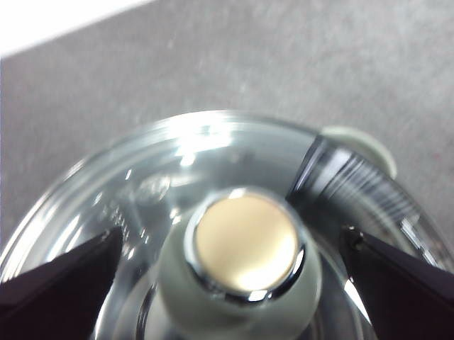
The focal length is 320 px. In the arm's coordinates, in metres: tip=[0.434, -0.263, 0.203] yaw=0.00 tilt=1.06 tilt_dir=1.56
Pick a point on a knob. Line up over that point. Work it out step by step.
Knob: at (245, 248)
Spot straight below the gripper: (232, 235)
Offset right in the image ≈ 0.005 m
Offset up in the image ≈ -0.006 m
Image right, in the arm's axes = (cos(yaw), sin(yaw)) = (cos(0.00), sin(0.00)) = (1.000, 0.000)
Image up, in the arm's axes = (-sin(yaw), cos(yaw)) = (0.000, 1.000)
Move = offset right × image right + offset up × image up = 0.005 × (1.000, 0.000) + (-0.006) × (0.000, 1.000) = (0.005, -0.006) m
New position = tip + move = (0.434, -0.263) + (0.005, -0.006) = (0.439, -0.269) m
Distance to move = √(0.005² + (-0.006)²) = 0.008 m
Lined up before the move (within 0.02 m)? 0.008 < 0.02, so yes
